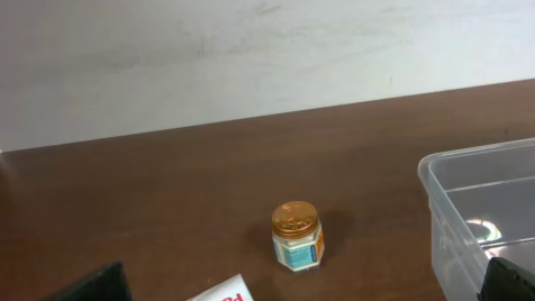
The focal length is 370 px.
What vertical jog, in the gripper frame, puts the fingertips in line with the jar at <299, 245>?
Down 0.134 m

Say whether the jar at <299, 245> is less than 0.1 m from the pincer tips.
No

